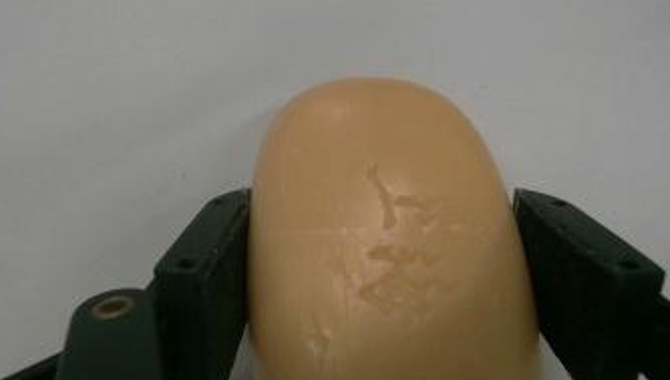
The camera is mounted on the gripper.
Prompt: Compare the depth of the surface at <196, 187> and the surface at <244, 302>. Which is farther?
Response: The surface at <196, 187>.

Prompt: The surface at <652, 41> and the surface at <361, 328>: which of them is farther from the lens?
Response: The surface at <652, 41>.

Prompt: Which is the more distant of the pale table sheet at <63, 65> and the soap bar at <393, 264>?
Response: The pale table sheet.

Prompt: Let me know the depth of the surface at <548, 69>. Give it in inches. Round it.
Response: 5 inches.

